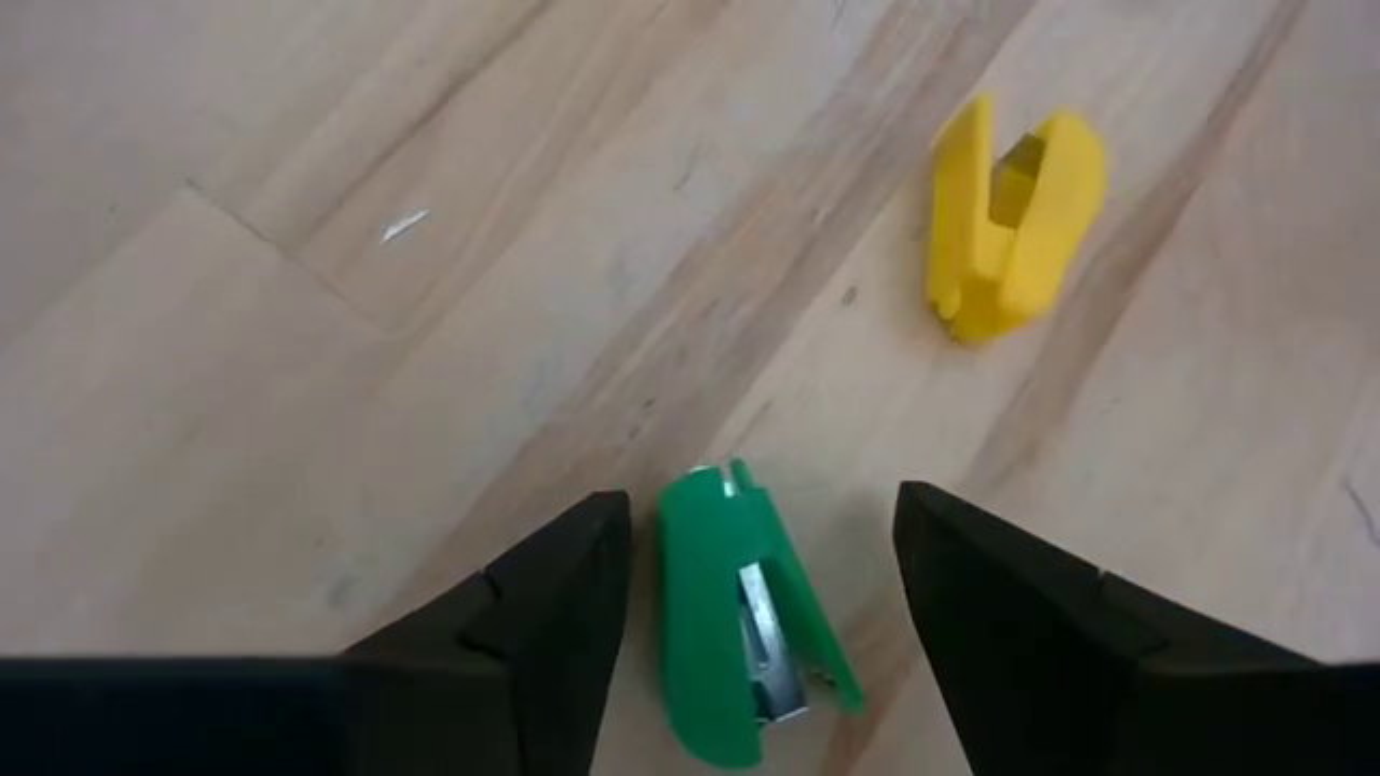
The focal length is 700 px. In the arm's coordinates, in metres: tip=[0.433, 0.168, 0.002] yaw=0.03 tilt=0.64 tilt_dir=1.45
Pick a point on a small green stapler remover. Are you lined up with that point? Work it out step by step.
Small green stapler remover: at (742, 615)
Where the gripper would land, going straight down: (759, 509)
Gap right in the picture ≈ -0.004 m
Gap up in the picture ≈ -0.016 m
Picture right, in the arm's axes = (cos(yaw), sin(yaw)) = (cos(0.03), sin(0.03)) = (1.000, 0.030)
Picture up, in the arm's axes = (-sin(yaw), cos(yaw)) = (-0.030, 1.000)
Move = gap right * picture right + gap up * picture up = -0.004 * (1.000, 0.030) + (-0.016) * (-0.030, 1.000) = (-0.004, -0.016) m
Target = tip + move = (0.433, 0.168) + (-0.004, -0.016) = (0.429, 0.152) m
Length of the move = sqrt((-0.004)^2 + (-0.016)^2) = 0.016 m
Lined up (within 0.02 m)? 0.016 < 0.02, so yes
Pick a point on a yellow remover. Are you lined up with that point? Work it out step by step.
Yellow remover: at (1008, 216)
Where the gripper would land, going straight down: (759, 509)
Gap right in the picture ≈ 0.041 m
Gap up in the picture ≈ 0.048 m
Picture right, in the arm's axes = (cos(yaw), sin(yaw)) = (cos(0.03), sin(0.03)) = (1.000, 0.030)
Picture up, in the arm's axes = (-sin(yaw), cos(yaw)) = (-0.030, 1.000)
Move = gap right * picture right + gap up * picture up = 0.041 * (1.000, 0.030) + 0.048 * (-0.030, 1.000) = (0.040, 0.049) m
Target = tip + move = (0.433, 0.168) + (0.040, 0.049) = (0.473, 0.217) m
Length of the move = sqrt(0.040^2 + 0.049^2) = 0.063 m
Lined up (within 0.02 m)? 0.063 >= 0.02, so no
